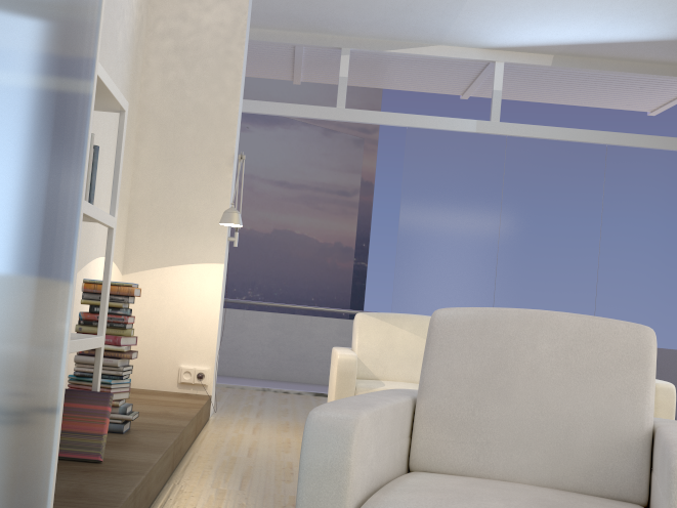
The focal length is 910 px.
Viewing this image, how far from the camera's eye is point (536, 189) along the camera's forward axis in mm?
9188

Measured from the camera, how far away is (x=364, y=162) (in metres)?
16.9

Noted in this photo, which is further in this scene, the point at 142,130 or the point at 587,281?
the point at 587,281

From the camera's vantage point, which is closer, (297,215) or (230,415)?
(230,415)

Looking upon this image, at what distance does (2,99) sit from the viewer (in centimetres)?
136

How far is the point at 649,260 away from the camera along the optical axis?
9216 millimetres

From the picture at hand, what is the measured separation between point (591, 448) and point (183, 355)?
13.9 ft

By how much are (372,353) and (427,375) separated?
12.3 ft

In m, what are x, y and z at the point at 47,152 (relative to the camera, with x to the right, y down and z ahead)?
(-0.54, -0.19, 1.64)

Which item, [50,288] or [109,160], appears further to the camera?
[109,160]

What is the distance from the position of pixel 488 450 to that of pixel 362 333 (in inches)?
155

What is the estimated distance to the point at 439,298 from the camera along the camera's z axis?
356 inches

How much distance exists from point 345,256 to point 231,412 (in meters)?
9.30

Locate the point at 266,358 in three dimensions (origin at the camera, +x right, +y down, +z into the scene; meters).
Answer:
(-0.79, 1.16, 10.00)

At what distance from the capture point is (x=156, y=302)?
20.7ft

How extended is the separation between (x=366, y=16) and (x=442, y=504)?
6975 mm

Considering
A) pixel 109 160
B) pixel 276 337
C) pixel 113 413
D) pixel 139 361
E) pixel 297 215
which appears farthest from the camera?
pixel 297 215

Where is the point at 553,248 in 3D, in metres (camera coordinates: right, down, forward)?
(2.12, -0.05, 9.16)

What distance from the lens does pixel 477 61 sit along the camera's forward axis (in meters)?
9.38

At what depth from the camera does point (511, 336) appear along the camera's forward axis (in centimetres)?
262

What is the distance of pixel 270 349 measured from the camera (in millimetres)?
10010

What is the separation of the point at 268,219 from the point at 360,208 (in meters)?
2.56

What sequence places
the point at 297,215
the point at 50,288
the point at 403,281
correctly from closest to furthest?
1. the point at 50,288
2. the point at 403,281
3. the point at 297,215
